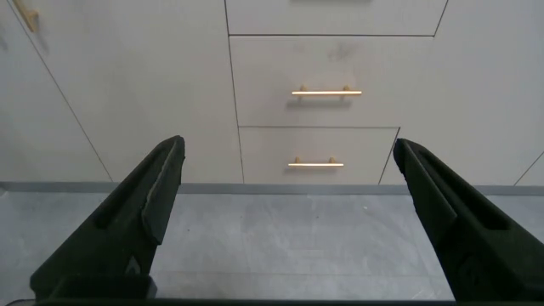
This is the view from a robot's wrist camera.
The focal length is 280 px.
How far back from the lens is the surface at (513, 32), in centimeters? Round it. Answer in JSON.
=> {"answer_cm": 55}
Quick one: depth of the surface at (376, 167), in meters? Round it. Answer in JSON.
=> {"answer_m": 0.83}
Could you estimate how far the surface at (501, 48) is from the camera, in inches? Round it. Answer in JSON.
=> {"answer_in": 23}
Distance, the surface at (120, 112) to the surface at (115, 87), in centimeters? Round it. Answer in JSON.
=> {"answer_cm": 7}
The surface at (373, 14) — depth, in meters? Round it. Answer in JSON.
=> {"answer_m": 0.52}
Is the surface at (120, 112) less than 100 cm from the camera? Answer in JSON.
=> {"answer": true}
